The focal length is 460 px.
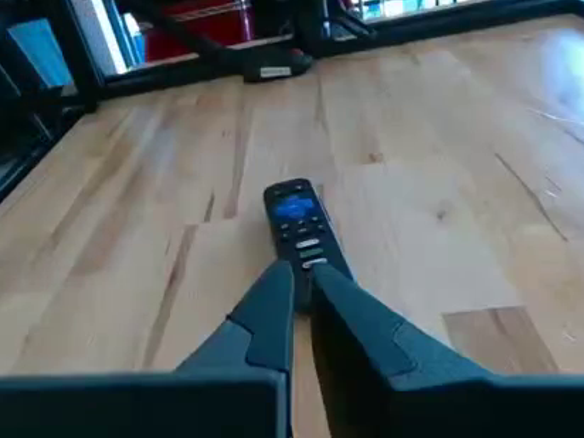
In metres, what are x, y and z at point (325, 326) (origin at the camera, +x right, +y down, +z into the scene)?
(0.006, 0.020, 0.085)

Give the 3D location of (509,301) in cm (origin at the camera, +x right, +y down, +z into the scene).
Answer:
(12.1, 4.6, 26.3)

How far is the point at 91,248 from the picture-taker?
378 millimetres

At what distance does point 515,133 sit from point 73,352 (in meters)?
0.39

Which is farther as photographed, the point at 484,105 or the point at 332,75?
the point at 332,75

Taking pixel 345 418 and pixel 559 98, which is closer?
pixel 345 418

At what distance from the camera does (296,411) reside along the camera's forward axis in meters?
0.23

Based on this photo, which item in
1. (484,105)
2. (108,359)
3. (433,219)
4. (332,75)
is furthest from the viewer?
(332,75)

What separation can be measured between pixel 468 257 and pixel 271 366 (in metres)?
0.26

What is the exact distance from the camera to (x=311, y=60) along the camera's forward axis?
0.67m

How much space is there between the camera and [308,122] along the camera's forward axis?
50.7cm

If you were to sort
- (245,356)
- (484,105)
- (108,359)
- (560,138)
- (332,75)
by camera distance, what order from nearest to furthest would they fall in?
(245,356) → (108,359) → (560,138) → (484,105) → (332,75)

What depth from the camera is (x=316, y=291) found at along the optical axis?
0.299ft

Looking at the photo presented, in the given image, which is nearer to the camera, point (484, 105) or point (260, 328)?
point (260, 328)

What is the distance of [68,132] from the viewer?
62.4 centimetres

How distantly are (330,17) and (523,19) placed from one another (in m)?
0.27

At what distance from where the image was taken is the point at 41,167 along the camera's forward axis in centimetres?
53.7

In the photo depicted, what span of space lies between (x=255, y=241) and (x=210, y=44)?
0.45 metres

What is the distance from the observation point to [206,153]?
48.8cm

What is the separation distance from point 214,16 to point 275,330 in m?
1.06

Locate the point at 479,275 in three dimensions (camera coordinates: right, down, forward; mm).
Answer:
(112, 34, 283)

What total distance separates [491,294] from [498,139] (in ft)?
0.62

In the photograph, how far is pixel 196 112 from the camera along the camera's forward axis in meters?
0.59
